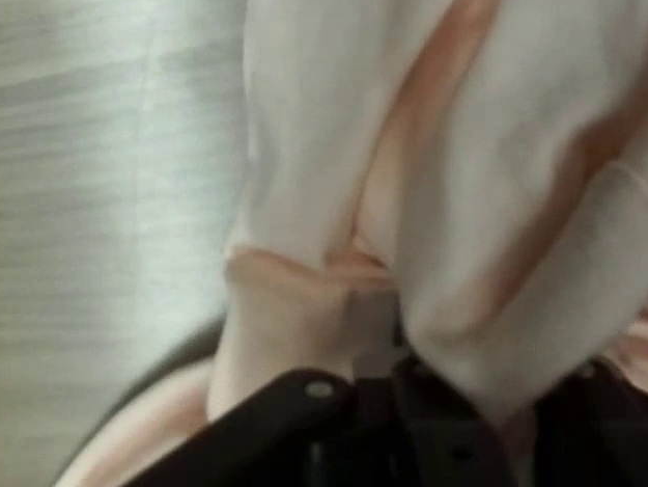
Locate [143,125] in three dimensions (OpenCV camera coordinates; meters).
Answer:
(-0.043, -0.028, 0.180)

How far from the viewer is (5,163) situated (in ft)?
0.601

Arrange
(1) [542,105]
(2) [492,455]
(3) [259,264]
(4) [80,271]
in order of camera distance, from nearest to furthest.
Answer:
(2) [492,455]
(1) [542,105]
(3) [259,264]
(4) [80,271]

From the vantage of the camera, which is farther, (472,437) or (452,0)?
(452,0)

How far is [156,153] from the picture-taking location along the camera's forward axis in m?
0.182

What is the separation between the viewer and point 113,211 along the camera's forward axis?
0.609 feet

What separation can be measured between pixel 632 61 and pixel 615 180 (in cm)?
2.0

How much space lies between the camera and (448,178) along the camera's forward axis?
0.422 feet

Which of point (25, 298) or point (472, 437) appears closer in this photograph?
point (472, 437)

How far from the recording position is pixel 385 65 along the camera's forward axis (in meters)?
0.137

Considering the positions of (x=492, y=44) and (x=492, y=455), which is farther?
(x=492, y=44)

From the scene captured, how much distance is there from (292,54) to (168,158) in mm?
53

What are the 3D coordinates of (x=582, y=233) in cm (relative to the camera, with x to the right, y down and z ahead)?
(4.4, -0.2, 13.1)

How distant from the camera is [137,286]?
0.625ft

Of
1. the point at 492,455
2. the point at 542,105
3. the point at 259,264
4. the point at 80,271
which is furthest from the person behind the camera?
the point at 80,271

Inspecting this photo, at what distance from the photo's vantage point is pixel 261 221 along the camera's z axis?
0.148 meters

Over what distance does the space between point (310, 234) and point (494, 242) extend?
0.115 feet

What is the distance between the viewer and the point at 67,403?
20.0 cm

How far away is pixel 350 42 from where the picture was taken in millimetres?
139

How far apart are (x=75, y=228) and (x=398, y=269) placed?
0.091 metres

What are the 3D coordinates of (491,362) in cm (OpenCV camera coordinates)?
(2.9, 2.0, 13.0)

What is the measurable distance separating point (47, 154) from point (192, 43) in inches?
1.75

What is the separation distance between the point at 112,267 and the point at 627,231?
0.396 feet
